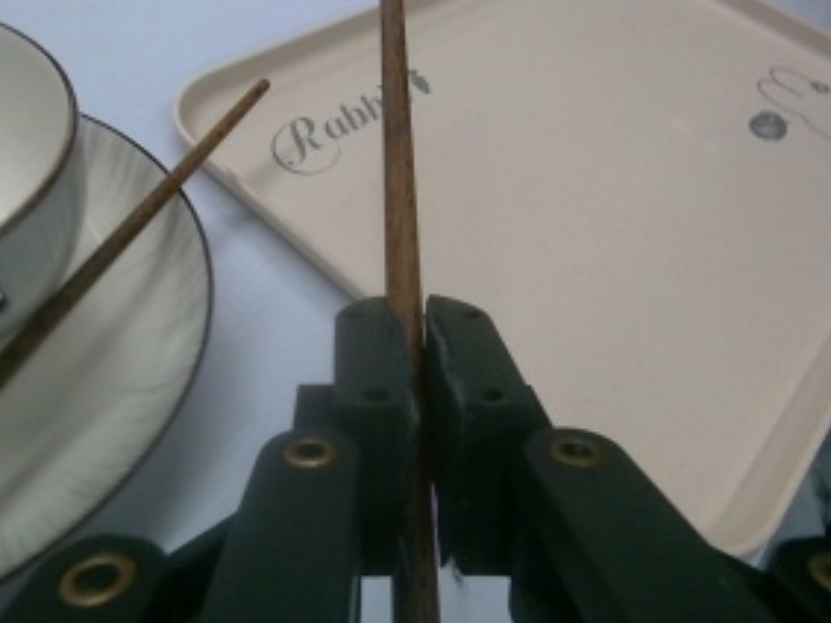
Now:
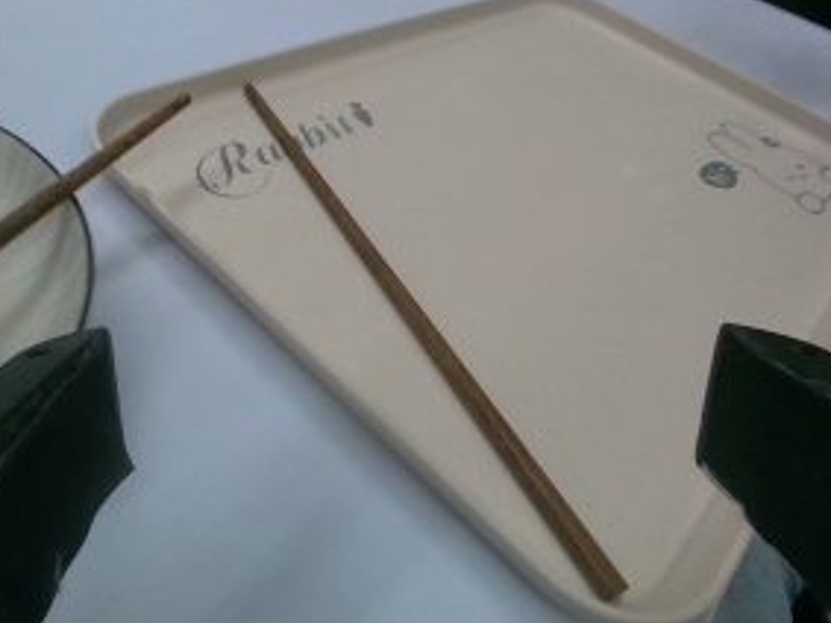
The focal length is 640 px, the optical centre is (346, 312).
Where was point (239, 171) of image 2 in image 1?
[310, 147]
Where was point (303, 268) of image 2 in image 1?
[381, 242]
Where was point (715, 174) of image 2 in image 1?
[764, 126]
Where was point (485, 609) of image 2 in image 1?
hidden
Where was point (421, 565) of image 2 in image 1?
hidden
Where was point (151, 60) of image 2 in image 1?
[211, 34]
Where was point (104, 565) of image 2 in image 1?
hidden
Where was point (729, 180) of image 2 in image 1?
[779, 131]
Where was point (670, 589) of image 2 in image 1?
[729, 525]
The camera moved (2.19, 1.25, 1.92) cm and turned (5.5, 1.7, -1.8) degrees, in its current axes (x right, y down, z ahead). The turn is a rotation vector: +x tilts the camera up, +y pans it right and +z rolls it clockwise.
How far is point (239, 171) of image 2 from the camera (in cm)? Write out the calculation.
In image 1: (310, 147)
Lens distortion: small
With the camera's turn undone = (310, 147) rotated by (-5.5, -1.7, 1.8) degrees = (296, 210)
Shift in x = 296 - 239 = 57 px
Pixels from centre = 296 - 346 = -50 px
Depth = (focal length * move right - pixels from centre * move ahead) / shift = (640 * 2.19 - (-50) * 1.92) / 57 = (1401.6 - (-96)) / 57 = 1497.6 / 57 = 26.3 cm
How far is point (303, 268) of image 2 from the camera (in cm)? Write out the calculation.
In image 1: (381, 242)
Lens distortion: small
With the camera's turn undone = (381, 242) rotated by (-5.5, -1.7, 1.8) degrees = (363, 305)
Shift in x = 363 - 303 = 60 px
Pixels from centre = 363 - 346 = 17 px
Depth = (focal length * move right - pixels from centre * move ahead) / shift = (640 * 2.19 - 17 * 1.92) / 60 = (1401.6 - 32.64) / 60 = 1368.96 / 60 = 22.8 cm
